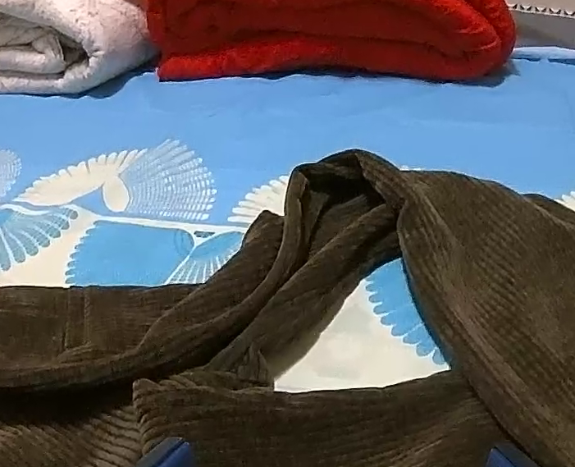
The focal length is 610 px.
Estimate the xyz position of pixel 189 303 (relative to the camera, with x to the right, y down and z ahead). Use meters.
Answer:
(-0.072, 0.050, 0.449)

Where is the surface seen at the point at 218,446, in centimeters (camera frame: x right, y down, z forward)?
(-4.2, 12.3, 34.3)

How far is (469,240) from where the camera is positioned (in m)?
0.499

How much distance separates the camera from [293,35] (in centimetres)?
92.7

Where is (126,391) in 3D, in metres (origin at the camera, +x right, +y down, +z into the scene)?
(-0.112, 0.106, 0.405)

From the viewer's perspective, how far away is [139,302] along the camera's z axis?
0.491m

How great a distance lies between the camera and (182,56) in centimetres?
98.8

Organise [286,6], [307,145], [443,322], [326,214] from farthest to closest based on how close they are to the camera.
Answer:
[286,6], [307,145], [326,214], [443,322]

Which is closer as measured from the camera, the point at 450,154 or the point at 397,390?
the point at 397,390

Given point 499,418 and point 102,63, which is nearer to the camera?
point 499,418

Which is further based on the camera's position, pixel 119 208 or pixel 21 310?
pixel 119 208

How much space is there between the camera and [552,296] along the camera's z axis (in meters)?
0.454

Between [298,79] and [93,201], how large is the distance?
40.5 cm

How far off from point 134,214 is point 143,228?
0.112 feet

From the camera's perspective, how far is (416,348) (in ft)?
1.478

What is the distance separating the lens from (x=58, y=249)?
612mm

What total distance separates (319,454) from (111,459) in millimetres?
132

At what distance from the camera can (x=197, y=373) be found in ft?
1.335

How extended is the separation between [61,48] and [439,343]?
2.783 feet

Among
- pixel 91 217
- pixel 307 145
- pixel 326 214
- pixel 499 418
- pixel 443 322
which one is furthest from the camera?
pixel 307 145

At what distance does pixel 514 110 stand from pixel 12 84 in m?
0.874

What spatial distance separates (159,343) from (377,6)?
25.07 inches

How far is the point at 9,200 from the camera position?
28.44 inches
